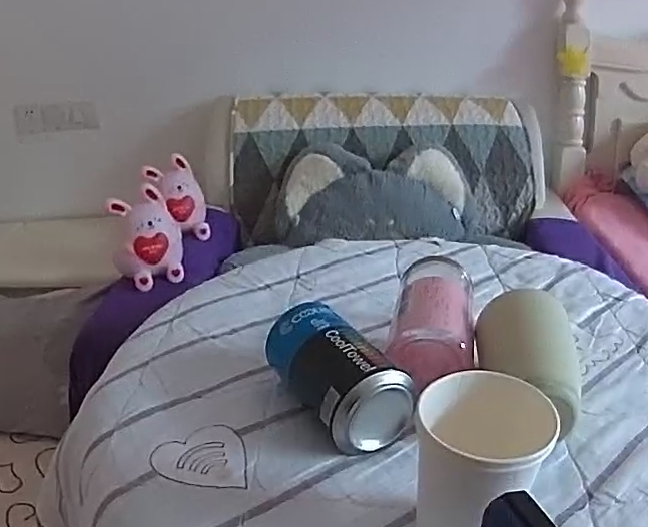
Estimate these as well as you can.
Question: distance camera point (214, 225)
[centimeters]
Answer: 121.4

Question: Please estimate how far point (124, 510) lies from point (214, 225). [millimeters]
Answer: 905

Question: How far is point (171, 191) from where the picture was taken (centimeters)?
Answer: 113.3

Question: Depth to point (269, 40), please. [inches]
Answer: 55.6

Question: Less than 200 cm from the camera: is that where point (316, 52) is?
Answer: Yes

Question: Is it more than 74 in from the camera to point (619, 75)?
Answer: No

